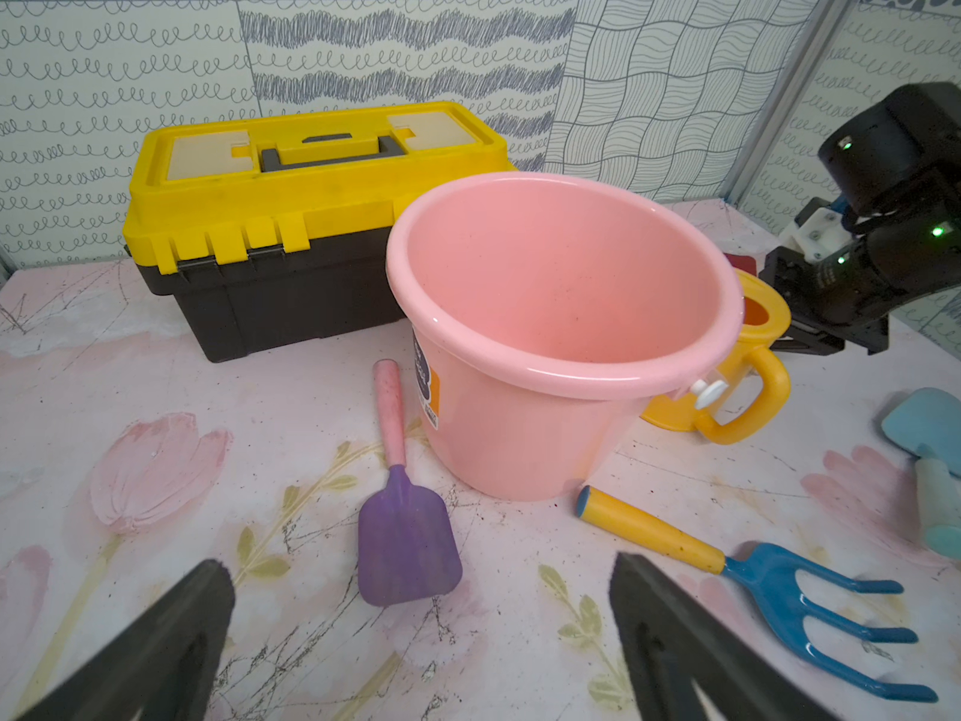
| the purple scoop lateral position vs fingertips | left: 1.1 centimeters |
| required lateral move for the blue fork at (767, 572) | right |
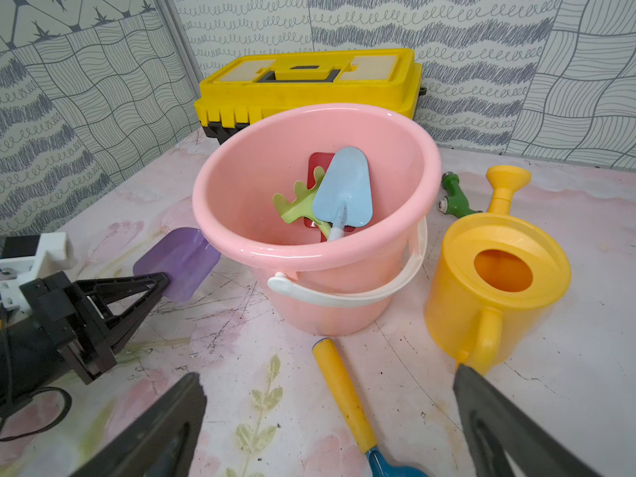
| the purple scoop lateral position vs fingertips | left: 17.4 centimeters |
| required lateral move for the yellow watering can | right |
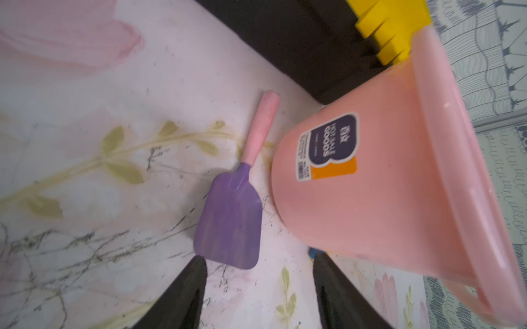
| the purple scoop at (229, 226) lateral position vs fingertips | left: 3.2 centimeters |
